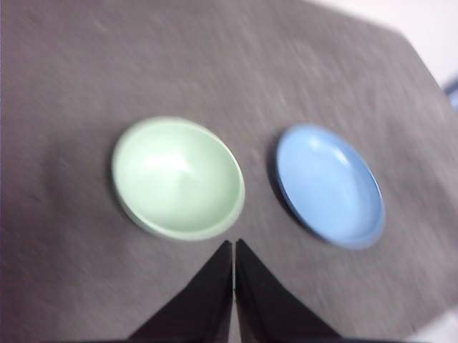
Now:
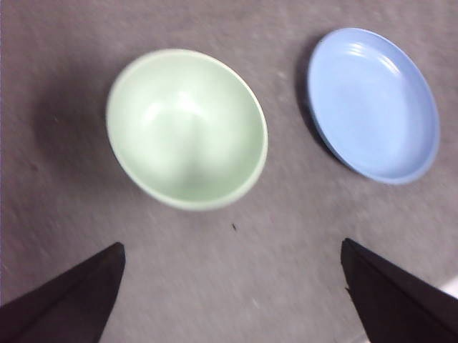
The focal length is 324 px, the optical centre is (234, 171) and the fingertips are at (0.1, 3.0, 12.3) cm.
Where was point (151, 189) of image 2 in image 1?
[145, 219]
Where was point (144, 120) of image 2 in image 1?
[142, 170]
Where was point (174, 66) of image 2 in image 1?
[174, 132]
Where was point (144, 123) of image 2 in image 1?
[141, 173]
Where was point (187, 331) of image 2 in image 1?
out of view
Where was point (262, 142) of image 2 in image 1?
[237, 198]
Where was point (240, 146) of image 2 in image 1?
[219, 198]
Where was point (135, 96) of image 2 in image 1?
[139, 149]
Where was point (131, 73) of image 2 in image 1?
[140, 133]
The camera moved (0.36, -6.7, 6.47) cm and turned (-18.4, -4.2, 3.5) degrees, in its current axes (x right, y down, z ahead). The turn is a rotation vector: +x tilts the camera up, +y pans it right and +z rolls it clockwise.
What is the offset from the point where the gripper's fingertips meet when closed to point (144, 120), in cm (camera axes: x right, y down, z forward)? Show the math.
Match in image 1: (142, 170)
Lens distortion: small
With the camera's turn undone = (142, 170) rotated by (18.4, 4.2, -3.5) degrees = (160, 68)
Shift in y = 68 − 120 = -52 px
Pixels from centre = 68 − 171 = -103 px
Depth = (focal length × move down − pixels from centre × move ahead) / shift = (324 × (-6.7) − (-103) × 6.47) / (-52) = (-2170.8 − (-666.41)) / (-52) = -1504.39 / (-52) = 28.9 cm
Right of the camera = (x − centre x) × depth / focal length = (144 − 234) × 28.9 / 324 = -8.0 cm
Down from the camera = (y − centre y) × depth / focal length = (120 − 171) × 28.9 / 324 = -4.5 cm
Offset = (right, down, depth) − fingertips = (-8.0, -4.5, 28.9) − (0.1, 3.0, 12.3) = (-8.1, -7.5, 16.6) cm
If I closed now, would that point be between the fingertips? no
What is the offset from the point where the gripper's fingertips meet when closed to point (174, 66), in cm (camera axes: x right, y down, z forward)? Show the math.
Match in image 1: (174, 132)
Lens distortion: small
With the camera's turn undone = (174, 132) rotated by (18.4, 4.2, -3.5) degrees = (188, 23)
Shift in y = 23 − 66 = -43 px
Pixels from centre = 23 − 171 = -148 px
Depth = (focal length × move down − pixels from centre × move ahead) / shift = (324 × (-6.7) − (-148) × 6.47) / (-43) = (-2170.8 − (-957.56)) / (-43) = -1213.24 / (-43) = 28.2 cm
Right of the camera = (x − centre x) × depth / focal length = (174 − 234) × 28.2 / 324 = -5.2 cm
Down from the camera = (y − centre y) × depth / focal length = (66 − 171) × 28.2 / 324 = -9.1 cm
Offset = (right, down, depth) − fingertips = (-5.2, -9.1, 28.2) − (0.1, 3.0, 12.3) = (-5.3, -12.1, 15.9) cm
If I closed now, would that point be between the fingertips? no
